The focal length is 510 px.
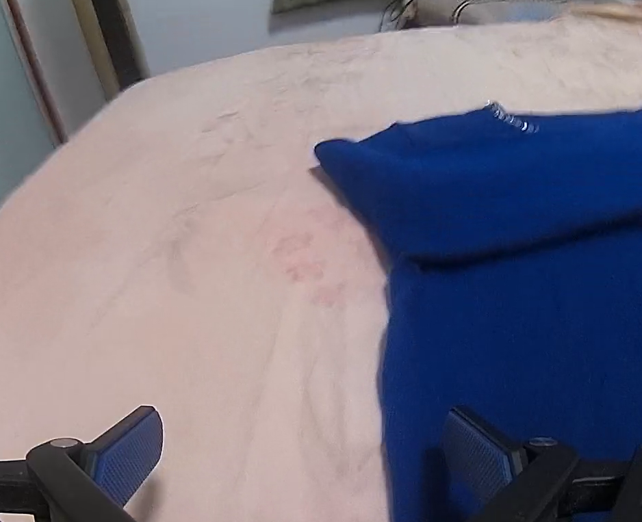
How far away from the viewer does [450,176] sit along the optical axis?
0.950 feet

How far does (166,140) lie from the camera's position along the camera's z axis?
1.577 ft

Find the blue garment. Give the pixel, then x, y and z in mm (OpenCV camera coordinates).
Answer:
(618,281), at (140, 8, 213)

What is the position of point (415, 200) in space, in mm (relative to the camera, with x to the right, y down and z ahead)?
(51, -33, 275)

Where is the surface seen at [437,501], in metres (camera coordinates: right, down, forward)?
(0.038, 0.076, 0.148)

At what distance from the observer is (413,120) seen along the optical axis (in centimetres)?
41.8

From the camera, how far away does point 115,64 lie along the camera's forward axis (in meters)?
1.142

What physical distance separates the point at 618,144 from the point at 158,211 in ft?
1.109

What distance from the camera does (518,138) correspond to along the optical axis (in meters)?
0.348

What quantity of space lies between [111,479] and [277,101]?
46.4 cm

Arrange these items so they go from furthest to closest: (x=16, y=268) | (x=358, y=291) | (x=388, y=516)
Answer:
(x=16, y=268), (x=358, y=291), (x=388, y=516)

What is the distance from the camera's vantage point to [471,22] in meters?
1.026

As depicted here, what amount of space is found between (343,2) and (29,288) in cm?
136.4

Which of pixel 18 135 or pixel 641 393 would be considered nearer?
pixel 641 393

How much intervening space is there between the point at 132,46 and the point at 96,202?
0.942m

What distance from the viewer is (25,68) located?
1269mm

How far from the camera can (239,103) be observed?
532 millimetres

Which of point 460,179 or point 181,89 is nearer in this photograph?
point 460,179
